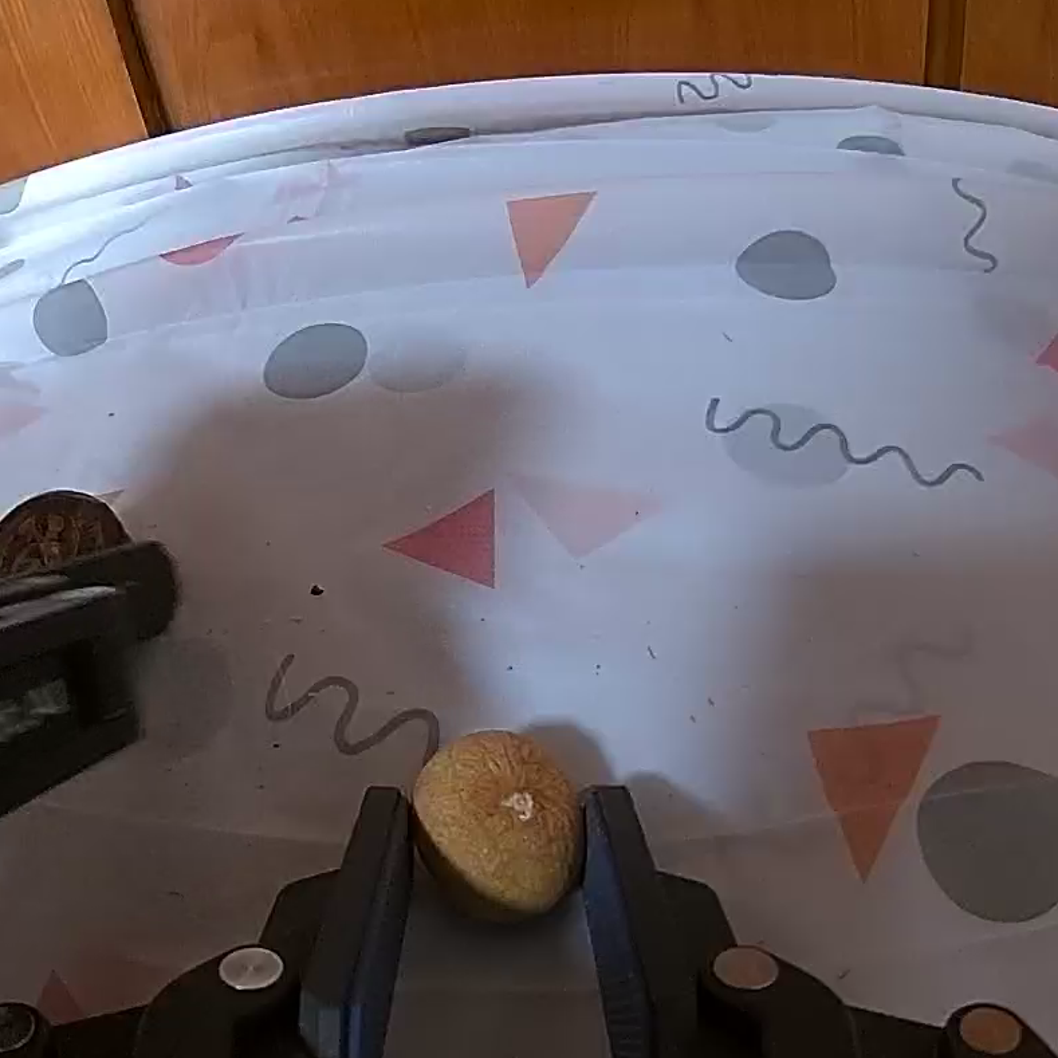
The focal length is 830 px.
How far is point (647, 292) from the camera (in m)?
0.221
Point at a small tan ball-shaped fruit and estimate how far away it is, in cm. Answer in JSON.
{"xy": [500, 838], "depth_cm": 10.7}
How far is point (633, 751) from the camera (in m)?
0.132
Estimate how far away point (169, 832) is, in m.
0.130
